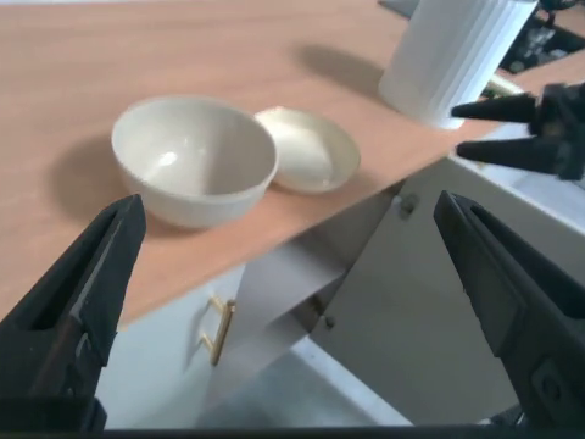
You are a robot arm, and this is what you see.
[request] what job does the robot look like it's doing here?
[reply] It looks like it's handling dishes on the counter, maybe to put them away in the cabinet.
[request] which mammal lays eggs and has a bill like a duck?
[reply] the platypus
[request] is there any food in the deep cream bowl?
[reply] no, it's empty
[request] I need to know which is nearer the camera, the tall white ribbed container @ (453, 55) or the bowl @ (194, 159). Format: JSON
[reply] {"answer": "bowl"}
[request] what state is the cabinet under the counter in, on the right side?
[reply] The cabinet is open.
